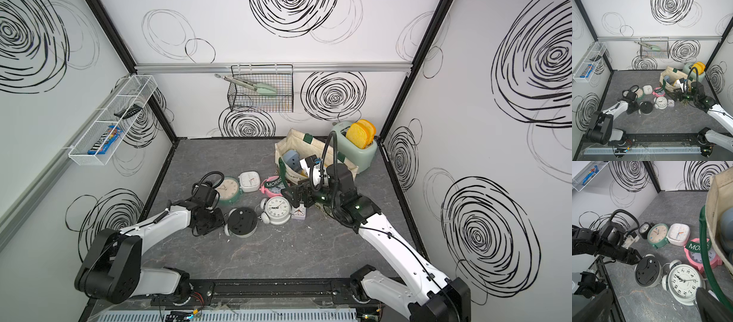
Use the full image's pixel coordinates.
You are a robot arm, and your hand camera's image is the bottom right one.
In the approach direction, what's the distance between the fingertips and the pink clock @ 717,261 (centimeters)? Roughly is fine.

approximately 17 centimeters

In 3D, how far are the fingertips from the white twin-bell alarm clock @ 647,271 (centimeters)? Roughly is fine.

approximately 27 centimeters

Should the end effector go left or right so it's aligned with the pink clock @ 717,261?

right

